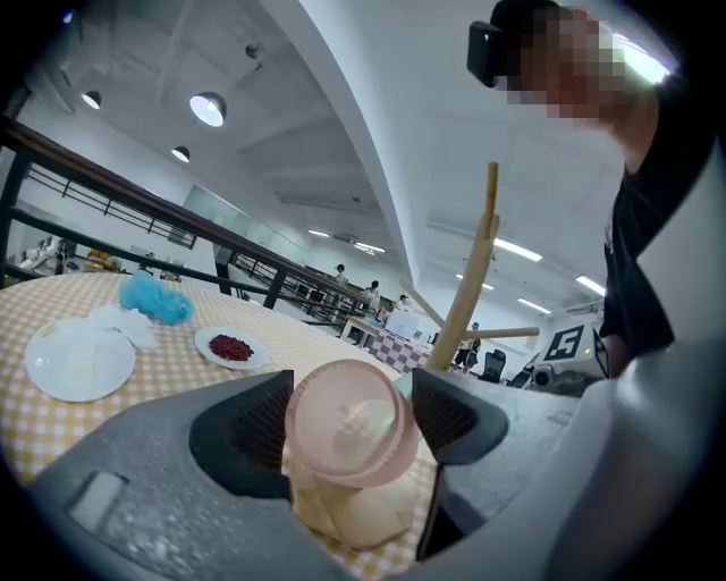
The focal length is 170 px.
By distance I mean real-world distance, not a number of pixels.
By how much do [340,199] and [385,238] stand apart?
2.054 meters

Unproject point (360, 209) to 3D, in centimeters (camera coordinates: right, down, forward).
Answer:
(6.3, -244.7, 507.0)

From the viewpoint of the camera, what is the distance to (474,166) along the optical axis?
2172 mm

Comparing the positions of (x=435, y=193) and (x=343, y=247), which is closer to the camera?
(x=435, y=193)

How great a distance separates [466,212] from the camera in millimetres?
3273

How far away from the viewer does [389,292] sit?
649.2 centimetres

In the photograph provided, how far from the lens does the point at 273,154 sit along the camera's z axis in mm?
3722

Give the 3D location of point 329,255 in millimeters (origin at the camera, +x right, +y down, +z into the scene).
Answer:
(-1138, -1268, 6699)

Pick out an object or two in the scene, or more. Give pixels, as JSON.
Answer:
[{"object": "pink cup", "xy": [342, 430]}]

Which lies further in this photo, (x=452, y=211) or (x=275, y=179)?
(x=275, y=179)

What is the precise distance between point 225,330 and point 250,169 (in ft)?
22.375

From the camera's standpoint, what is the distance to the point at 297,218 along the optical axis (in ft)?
21.173

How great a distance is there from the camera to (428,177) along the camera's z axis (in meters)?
2.893

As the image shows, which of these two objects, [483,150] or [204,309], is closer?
[204,309]

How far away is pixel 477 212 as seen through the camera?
3.118m

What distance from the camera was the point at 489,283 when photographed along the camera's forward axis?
551.6cm

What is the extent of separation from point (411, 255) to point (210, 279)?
377.7 centimetres

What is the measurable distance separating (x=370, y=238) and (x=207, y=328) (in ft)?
21.082
